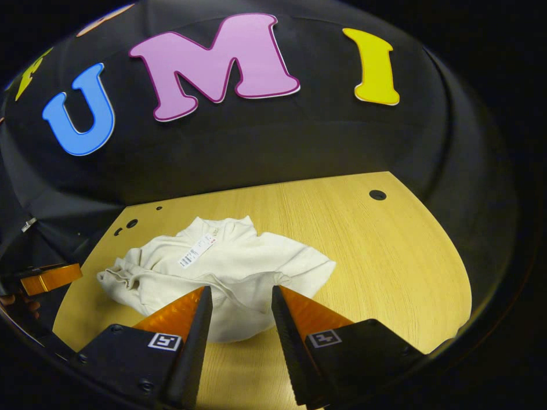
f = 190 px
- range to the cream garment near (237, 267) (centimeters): 36.6
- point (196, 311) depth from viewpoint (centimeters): 9.7
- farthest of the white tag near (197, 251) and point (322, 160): point (322, 160)
